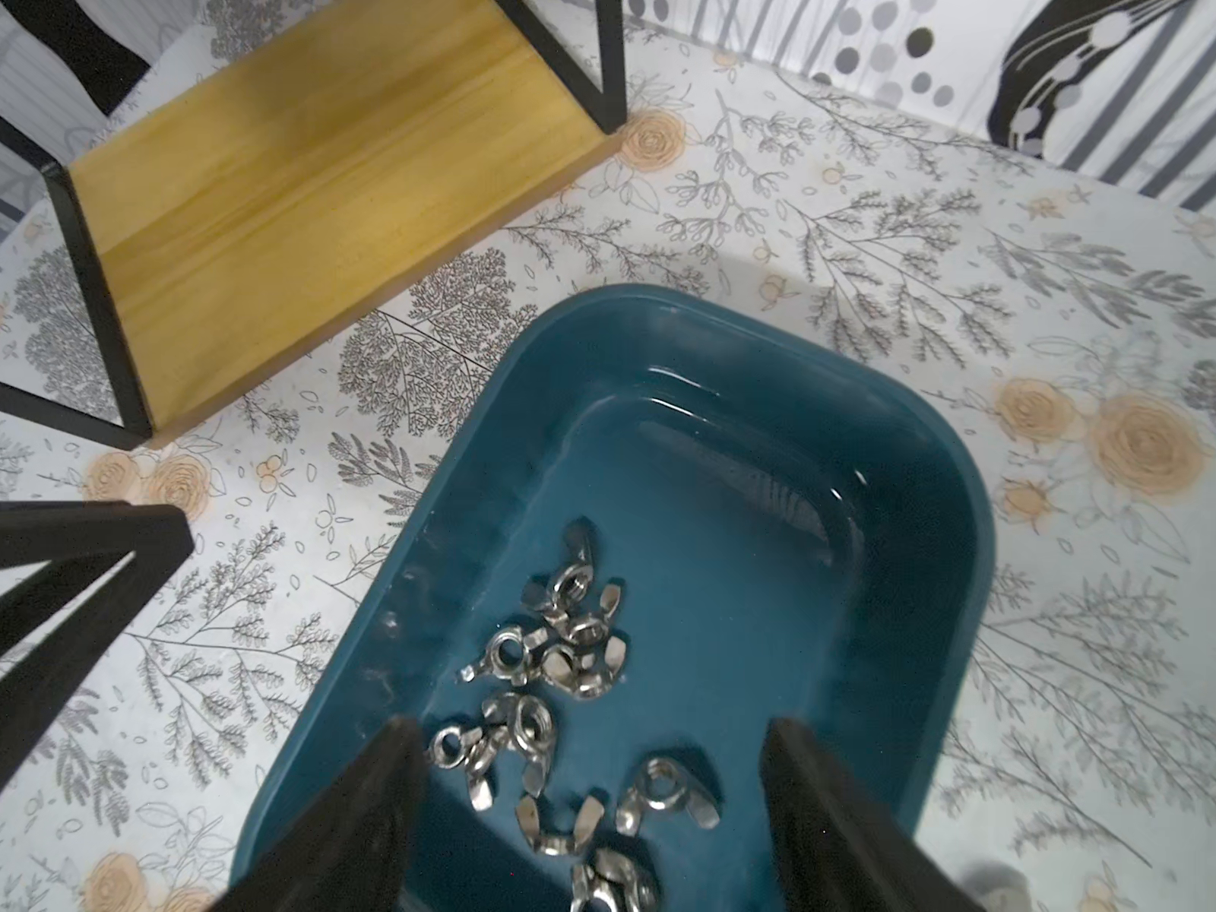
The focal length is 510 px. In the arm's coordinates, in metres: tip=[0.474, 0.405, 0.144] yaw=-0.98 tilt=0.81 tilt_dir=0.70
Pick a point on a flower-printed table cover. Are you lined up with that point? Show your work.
Flower-printed table cover: at (1103, 330)
Where the gripper would land, going straight down: (627, 695)
Error right in the image: about 0.212 m
Error up in the image: about 0.140 m
Image right, in the arm's axes = (cos(yaw), sin(yaw)) = (cos(-0.98), sin(-0.98)) = (0.557, -0.830)
Image up, in the arm's axes = (-sin(yaw), cos(yaw)) = (0.830, 0.557)
Move = error right * image right + error up * image up = 0.212 * (0.557, -0.830) + 0.140 * (0.830, 0.557) = (0.234, -0.098) m
Goal = tip + move = (0.474, 0.405) + (0.234, -0.098) = (0.708, 0.307) m
Length of the move = sqrt(0.234^2 + (-0.098)^2) = 0.254 m
Lined up (within 0.02 m)? 0.254 >= 0.02, so no
